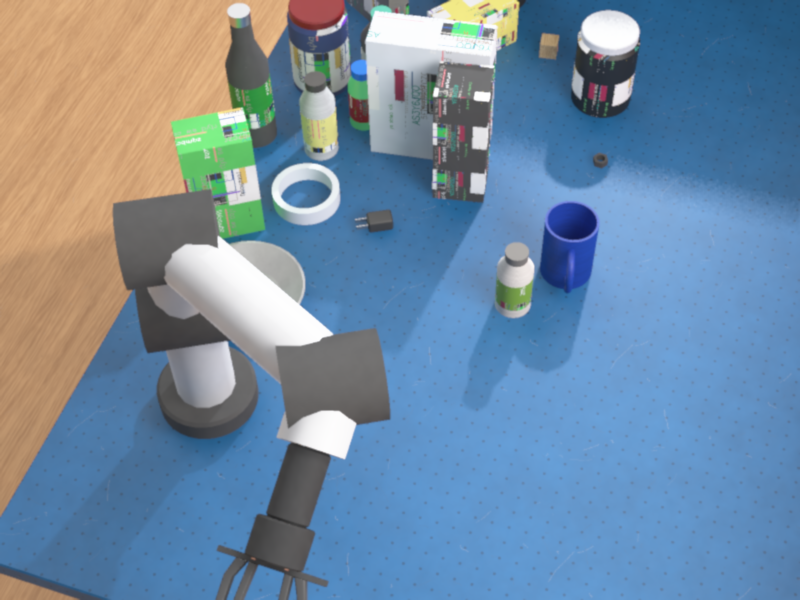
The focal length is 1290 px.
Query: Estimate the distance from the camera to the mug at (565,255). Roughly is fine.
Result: 5 ft
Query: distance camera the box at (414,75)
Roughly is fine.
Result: 6 ft
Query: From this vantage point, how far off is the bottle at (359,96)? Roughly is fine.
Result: 6 ft
